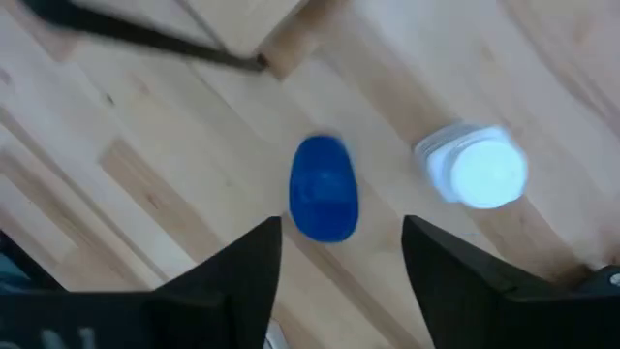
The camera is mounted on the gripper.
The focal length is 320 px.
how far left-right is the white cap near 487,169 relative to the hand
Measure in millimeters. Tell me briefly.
From here, 81 millimetres to the right.

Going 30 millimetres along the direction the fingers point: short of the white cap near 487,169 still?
yes

